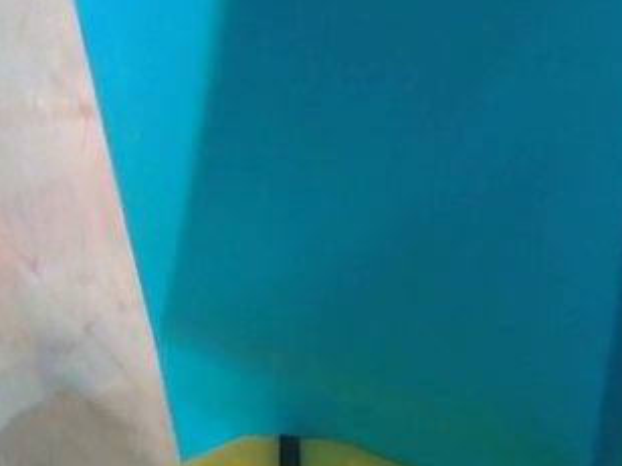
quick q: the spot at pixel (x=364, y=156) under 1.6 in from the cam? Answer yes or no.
no
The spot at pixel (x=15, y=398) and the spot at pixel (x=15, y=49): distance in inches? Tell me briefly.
Somewhere around 3.2 in.
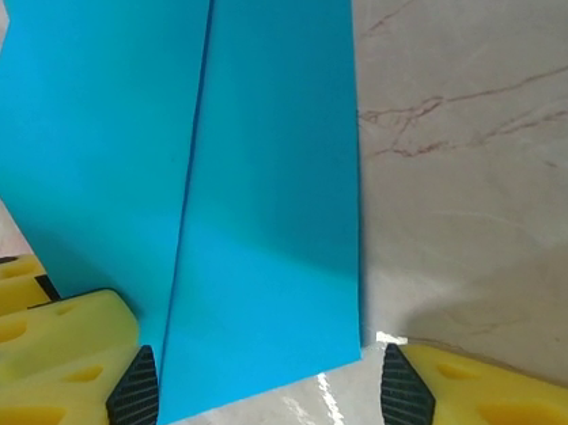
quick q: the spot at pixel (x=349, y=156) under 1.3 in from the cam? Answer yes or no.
no
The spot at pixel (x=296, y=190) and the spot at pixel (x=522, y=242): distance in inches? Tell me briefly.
Somewhere around 1.4 in.
